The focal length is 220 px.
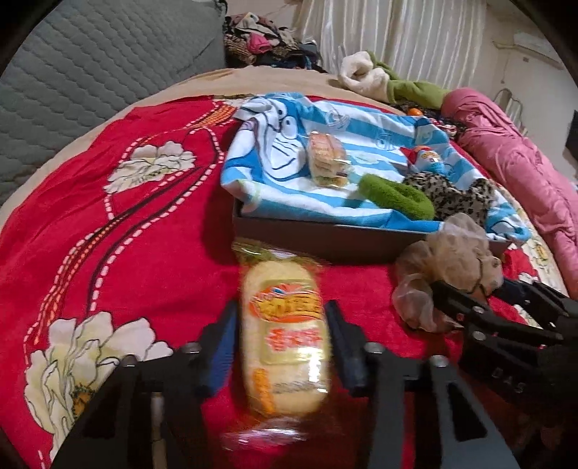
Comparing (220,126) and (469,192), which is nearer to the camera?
(469,192)

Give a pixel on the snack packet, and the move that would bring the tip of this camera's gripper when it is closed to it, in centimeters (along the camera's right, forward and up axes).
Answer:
[285, 339], offset (0.0, -4.4, -0.3)

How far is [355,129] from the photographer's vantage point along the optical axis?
28.6cm

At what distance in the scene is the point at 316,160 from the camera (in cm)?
20.0

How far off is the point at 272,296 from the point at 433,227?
12.9 cm

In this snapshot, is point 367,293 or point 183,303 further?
point 367,293

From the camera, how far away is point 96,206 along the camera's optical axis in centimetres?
13.9

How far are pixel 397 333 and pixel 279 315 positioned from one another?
7.8cm

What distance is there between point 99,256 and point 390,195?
8.45 inches

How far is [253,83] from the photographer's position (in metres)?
0.570

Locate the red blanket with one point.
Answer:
(108, 231)

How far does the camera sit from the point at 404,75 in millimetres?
1696

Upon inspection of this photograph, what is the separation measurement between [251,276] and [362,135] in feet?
0.949

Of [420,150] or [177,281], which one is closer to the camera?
[177,281]

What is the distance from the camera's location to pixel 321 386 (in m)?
0.076

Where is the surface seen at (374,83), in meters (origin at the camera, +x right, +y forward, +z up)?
(0.368, 0.686, 0.678)

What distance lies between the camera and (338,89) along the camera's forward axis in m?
0.740

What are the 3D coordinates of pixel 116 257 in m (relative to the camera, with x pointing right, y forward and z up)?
(-0.113, 0.119, -0.007)

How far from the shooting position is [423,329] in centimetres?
11.3
